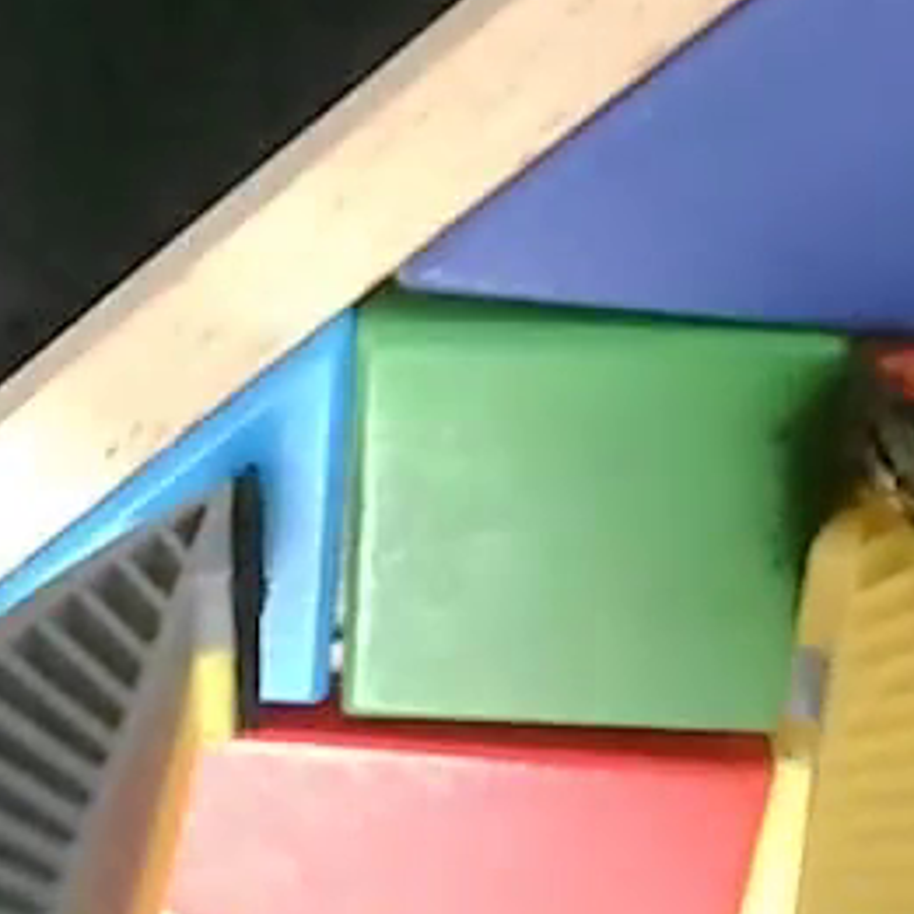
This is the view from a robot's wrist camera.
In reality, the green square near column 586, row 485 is 33mm wide.
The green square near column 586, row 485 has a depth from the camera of 114mm.
